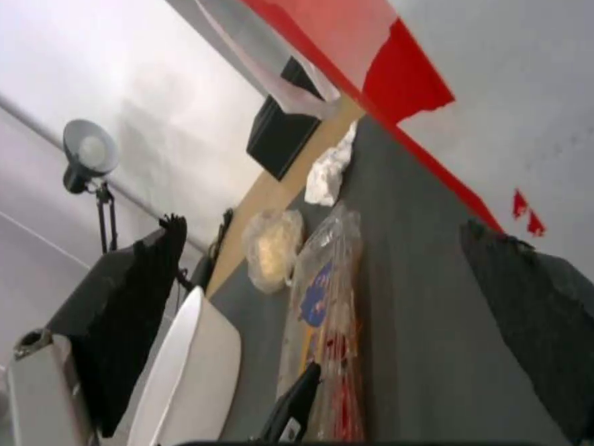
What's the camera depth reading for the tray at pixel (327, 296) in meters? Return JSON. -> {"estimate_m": 0.322}
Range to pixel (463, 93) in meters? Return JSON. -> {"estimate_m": 0.116}
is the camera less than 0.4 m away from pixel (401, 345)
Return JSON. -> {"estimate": true}
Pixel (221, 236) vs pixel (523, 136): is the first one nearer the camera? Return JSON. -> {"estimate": false}
